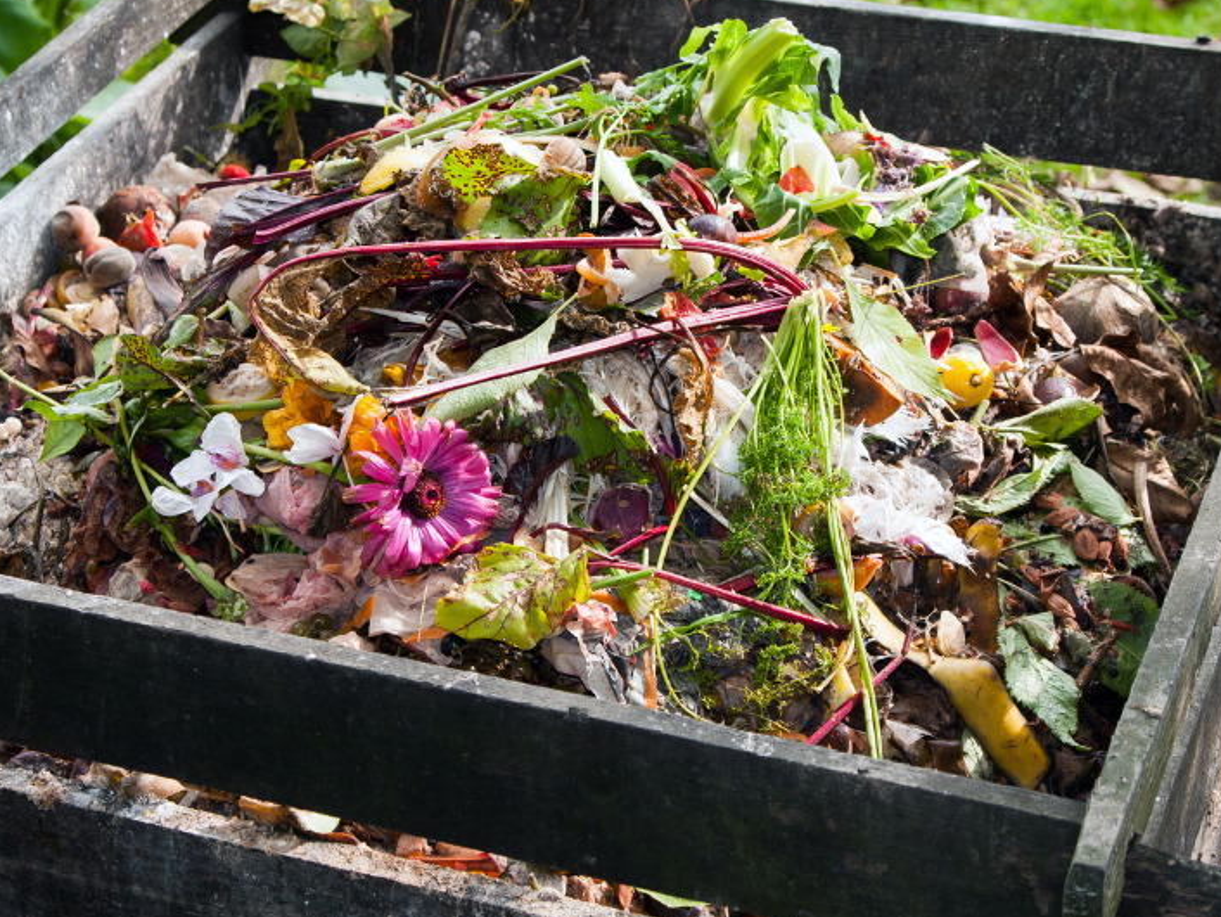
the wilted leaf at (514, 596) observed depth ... 1.17 m.
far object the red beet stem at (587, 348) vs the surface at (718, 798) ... The red beet stem at (587, 348).
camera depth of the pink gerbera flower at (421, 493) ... 1.19 m.
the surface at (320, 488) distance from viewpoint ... 1.26 m.
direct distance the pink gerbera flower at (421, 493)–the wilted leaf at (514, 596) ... 0.08 m.
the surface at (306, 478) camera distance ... 1.27 m.
